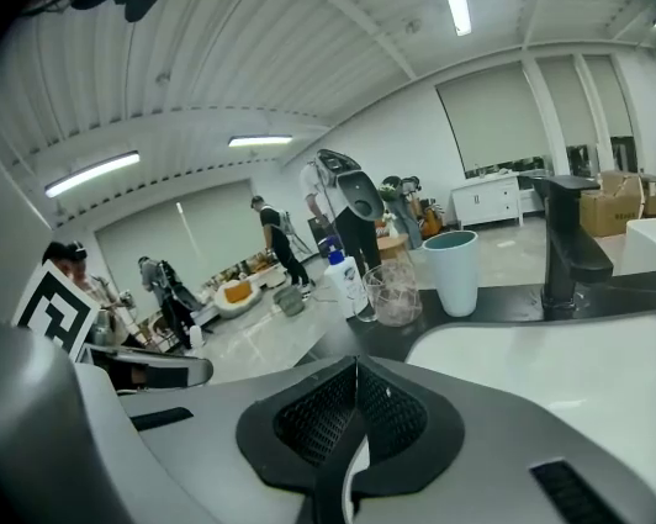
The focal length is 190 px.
Operator: How far into the scene is point (220, 243), counting from the camera?
A: 2.8 feet B: 12.8 feet C: 4.6 feet D: 7.7 feet
Robot: B
Operator: Depth-wise, which is further back, point (458, 352) or point (264, 184)?
A: point (264, 184) B: point (458, 352)
Robot: A
Operator: distance from camera to point (204, 257)?
A: 18.5 feet B: 12.0 feet
Robot: B
Operator: How far away does point (460, 228) sit from the point where this was shot?
A: 4.2 feet B: 14.7 feet C: 7.8 feet
Robot: C
Operator: Give me the depth of point (239, 171).
A: 6.3 feet B: 13.4 feet
Robot: B
